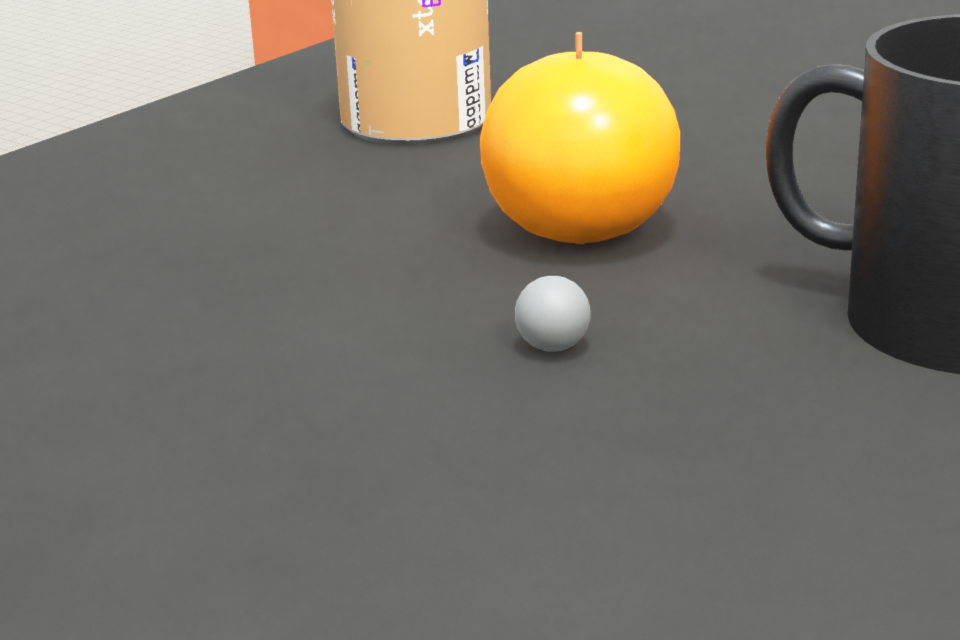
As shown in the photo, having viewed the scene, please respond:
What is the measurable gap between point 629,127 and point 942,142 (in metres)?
0.136

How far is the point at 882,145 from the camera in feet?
1.782

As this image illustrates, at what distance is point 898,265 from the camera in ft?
1.807

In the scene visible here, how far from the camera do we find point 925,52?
58.4 centimetres

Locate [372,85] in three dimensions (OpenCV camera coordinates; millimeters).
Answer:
(-50, -110, 766)

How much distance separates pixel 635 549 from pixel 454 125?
35.2cm

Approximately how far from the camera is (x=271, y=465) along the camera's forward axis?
51.4 cm

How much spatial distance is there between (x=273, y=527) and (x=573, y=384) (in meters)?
0.124

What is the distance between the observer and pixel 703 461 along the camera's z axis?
19.96 inches

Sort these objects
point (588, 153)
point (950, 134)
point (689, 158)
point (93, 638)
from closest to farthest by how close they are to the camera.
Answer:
point (93, 638) → point (950, 134) → point (588, 153) → point (689, 158)

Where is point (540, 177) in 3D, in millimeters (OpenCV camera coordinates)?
(23, -54, 626)

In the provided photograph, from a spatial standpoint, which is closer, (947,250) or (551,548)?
(551,548)

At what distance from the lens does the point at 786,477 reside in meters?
0.497

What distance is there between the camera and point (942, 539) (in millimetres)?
464

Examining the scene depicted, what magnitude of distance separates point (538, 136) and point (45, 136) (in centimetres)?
329.1

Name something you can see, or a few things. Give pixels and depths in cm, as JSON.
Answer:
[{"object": "mug", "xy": [892, 188], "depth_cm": 54.3}]

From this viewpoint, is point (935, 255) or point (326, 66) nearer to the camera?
point (935, 255)

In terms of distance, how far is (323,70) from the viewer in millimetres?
892
